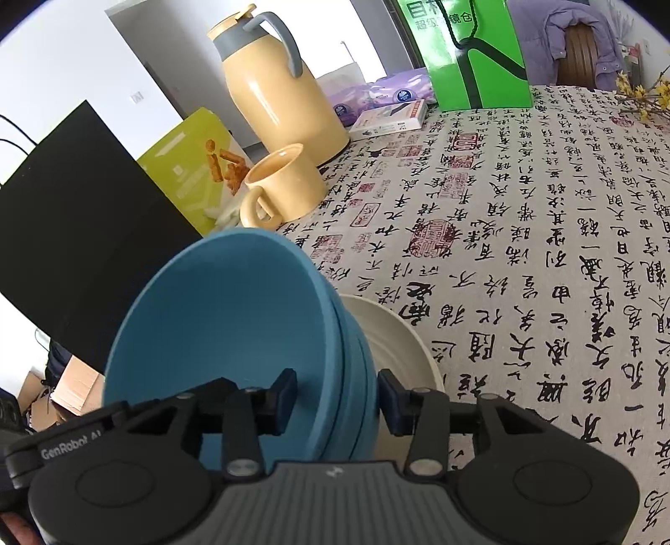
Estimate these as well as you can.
(1) Find the depth of the surface at x=292, y=80. (in centimetres) Reply in plain English.
Solution: That's 39.6 centimetres.
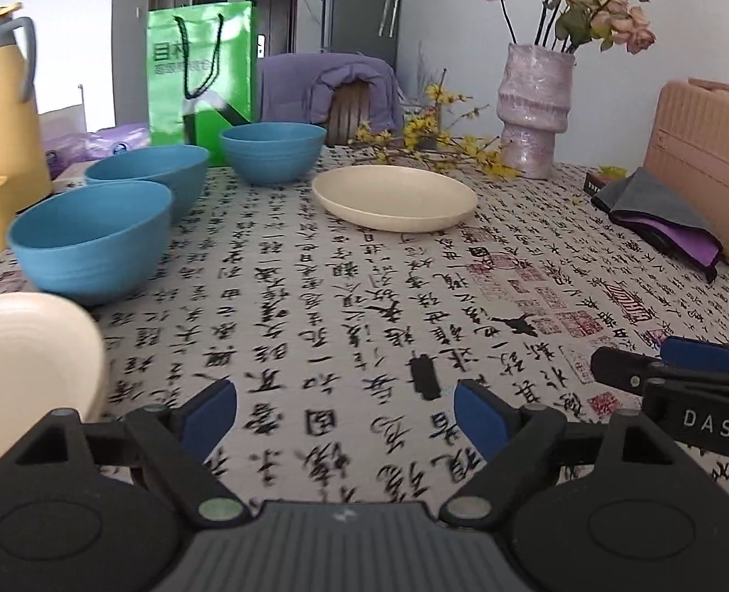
(2) Find the depth of the surface at x=423, y=399. (in centimetres) Reply in plain English.
Solution: That's 25.3 centimetres.
